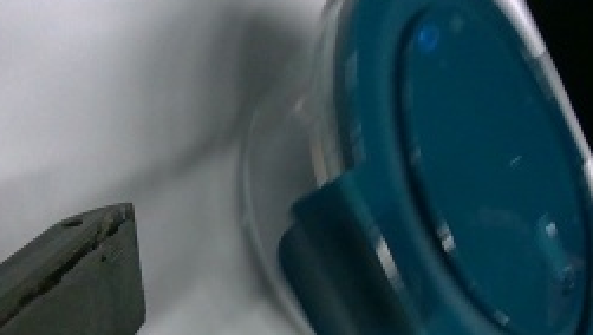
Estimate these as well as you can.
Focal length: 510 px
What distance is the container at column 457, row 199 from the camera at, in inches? 5.0 inches, roughly.
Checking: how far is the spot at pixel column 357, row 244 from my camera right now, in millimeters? Its depth is about 105 millimeters.
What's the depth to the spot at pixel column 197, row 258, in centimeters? I'd say 15.2 centimeters.
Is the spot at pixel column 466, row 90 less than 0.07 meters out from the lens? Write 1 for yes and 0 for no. 0
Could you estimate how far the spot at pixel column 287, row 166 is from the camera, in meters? Roughly 0.186 meters.
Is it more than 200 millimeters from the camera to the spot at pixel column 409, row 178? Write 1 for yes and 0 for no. 0
